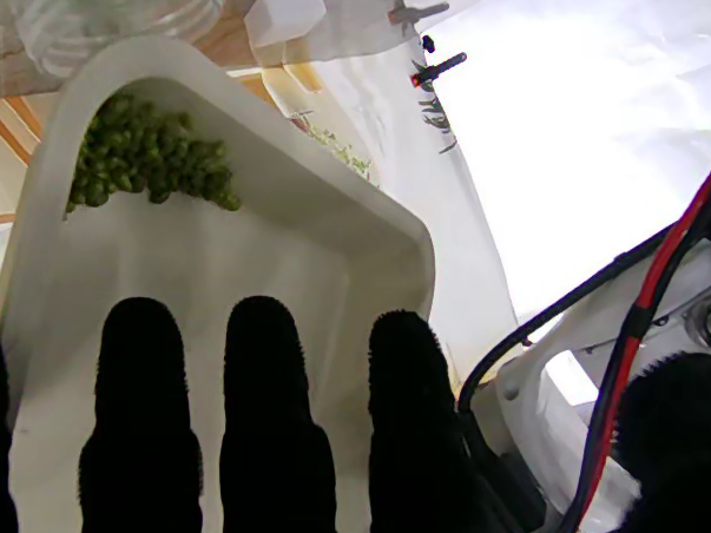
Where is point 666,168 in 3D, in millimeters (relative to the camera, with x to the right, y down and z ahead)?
(773, -247, 1675)

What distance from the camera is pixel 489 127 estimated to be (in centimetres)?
172.9

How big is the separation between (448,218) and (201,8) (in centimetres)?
88.2

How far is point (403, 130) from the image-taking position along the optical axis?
1007 mm

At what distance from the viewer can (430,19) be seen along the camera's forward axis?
95.7 cm

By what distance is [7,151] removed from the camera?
0.54m

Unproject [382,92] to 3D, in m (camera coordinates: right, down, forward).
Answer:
(0.040, -0.272, 1.010)

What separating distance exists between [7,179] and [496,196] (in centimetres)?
142.8

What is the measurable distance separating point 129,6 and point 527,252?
1741mm

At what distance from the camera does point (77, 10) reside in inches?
5.12

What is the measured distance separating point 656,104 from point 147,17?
1.73m

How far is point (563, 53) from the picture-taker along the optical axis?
1.65 meters

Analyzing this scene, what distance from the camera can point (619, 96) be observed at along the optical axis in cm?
165.8

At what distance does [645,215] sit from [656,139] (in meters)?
0.19

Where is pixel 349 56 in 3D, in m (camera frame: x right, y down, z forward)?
(-0.011, -0.322, 0.984)

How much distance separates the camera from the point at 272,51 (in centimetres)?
78.7

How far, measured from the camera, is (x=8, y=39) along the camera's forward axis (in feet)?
1.47
